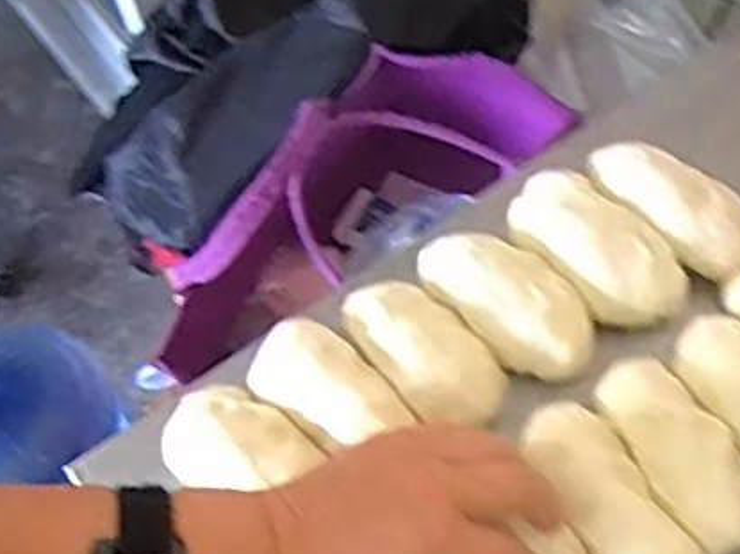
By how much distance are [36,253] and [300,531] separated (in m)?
1.21

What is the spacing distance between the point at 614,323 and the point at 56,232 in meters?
1.18

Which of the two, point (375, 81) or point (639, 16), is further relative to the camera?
point (639, 16)

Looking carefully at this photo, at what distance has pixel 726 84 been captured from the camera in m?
0.61

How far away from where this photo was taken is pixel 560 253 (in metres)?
0.55

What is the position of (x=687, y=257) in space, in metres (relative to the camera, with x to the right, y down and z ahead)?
(0.163, -0.010, 0.536)

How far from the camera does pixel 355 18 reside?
2.947 feet

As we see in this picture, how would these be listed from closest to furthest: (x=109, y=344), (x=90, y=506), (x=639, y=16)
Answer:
1. (x=90, y=506)
2. (x=639, y=16)
3. (x=109, y=344)

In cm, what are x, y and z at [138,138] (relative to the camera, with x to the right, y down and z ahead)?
(-19.4, -11.6, 91.0)

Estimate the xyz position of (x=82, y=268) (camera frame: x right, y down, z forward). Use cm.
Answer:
(-41.4, -1.1, 155.8)

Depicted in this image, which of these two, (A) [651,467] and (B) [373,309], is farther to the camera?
(B) [373,309]

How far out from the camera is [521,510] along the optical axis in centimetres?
44.3

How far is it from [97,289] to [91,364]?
1.548ft

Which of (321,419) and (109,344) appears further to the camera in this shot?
(109,344)

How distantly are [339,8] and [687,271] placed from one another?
0.46 m

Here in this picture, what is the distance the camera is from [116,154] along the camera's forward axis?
919 mm

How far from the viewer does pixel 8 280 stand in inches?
60.19

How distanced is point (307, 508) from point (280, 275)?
48.9 cm

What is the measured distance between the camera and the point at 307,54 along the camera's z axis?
2.923 feet

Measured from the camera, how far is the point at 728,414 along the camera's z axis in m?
0.49

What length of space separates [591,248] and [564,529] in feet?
0.49

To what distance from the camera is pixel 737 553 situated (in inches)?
18.32

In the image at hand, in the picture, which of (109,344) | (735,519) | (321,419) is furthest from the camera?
(109,344)
